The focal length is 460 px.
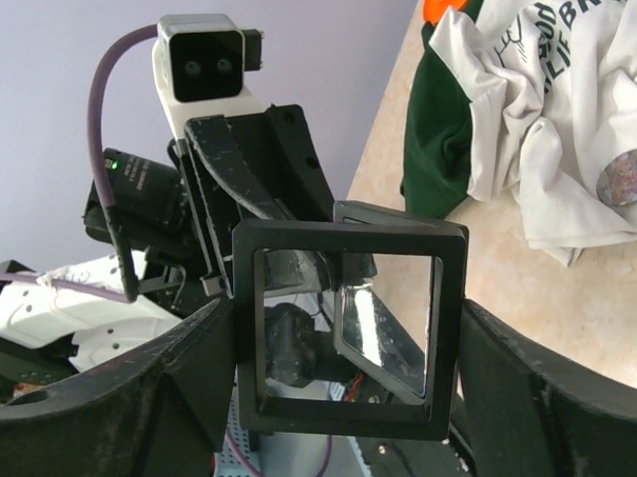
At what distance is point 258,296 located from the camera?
0.446ft

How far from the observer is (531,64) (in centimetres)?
37.9

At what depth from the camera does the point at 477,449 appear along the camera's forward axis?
0.383 ft

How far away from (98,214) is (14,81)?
0.493 m

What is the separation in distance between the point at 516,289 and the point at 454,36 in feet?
0.785

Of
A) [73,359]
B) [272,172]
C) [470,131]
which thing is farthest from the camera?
[73,359]

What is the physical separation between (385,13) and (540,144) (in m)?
0.536

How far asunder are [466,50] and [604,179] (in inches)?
6.84

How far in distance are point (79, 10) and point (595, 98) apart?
26.44 inches

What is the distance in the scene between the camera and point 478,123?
1.251ft

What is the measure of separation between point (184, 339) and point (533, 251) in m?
0.340

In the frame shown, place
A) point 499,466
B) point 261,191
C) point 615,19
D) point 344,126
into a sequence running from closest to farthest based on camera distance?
point 499,466, point 261,191, point 615,19, point 344,126

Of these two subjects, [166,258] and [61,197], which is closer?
[166,258]

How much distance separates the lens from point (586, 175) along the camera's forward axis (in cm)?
32.3

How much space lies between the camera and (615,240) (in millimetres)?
281

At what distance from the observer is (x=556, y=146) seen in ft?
1.061

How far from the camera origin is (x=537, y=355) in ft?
0.299

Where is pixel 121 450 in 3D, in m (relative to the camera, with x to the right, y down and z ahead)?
(-0.031, 0.034, 0.075)

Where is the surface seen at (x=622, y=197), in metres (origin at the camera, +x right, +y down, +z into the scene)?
(0.208, -0.028, 0.294)

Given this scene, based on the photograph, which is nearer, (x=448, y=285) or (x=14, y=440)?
(x=14, y=440)

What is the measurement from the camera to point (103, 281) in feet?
1.368

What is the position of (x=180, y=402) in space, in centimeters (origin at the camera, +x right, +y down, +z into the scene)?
(-2.9, 3.5, 9.9)

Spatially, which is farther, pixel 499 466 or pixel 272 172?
pixel 272 172
